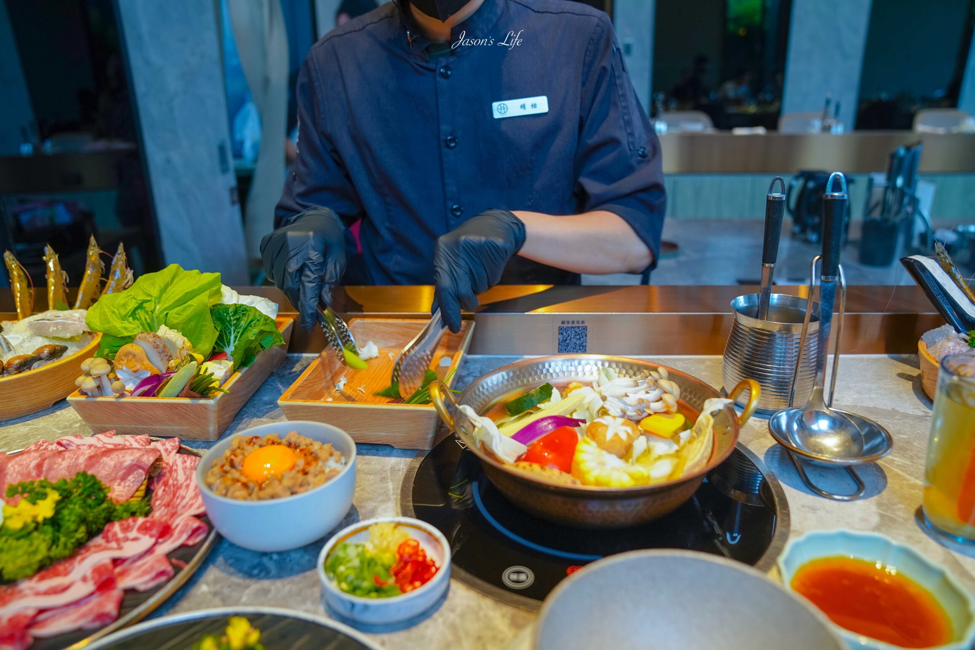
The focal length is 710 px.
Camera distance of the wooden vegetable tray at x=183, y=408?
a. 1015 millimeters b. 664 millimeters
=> b
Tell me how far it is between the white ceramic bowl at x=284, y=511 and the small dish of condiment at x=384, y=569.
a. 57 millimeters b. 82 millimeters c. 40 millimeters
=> b
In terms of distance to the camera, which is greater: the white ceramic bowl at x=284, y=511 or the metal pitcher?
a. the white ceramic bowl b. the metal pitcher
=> b
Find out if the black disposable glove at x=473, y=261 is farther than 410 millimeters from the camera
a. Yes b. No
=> a
